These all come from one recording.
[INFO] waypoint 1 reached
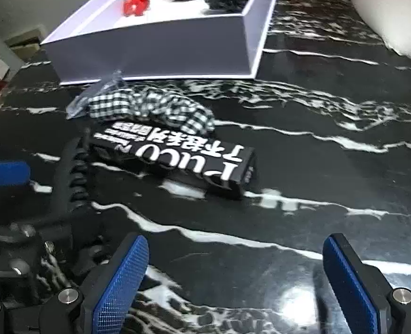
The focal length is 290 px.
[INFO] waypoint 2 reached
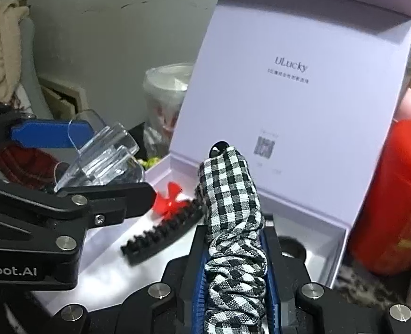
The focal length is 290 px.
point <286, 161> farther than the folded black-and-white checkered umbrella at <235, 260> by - 0.189 meters.
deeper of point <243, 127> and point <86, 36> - Point <86, 36>.
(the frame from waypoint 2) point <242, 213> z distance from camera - 0.104 meters.
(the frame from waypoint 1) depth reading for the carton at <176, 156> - 0.173 meters.
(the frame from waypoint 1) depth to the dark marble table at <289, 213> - 0.157 meters.
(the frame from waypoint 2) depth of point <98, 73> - 0.784 meters.
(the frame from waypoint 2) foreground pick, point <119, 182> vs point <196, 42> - Point <119, 182>.
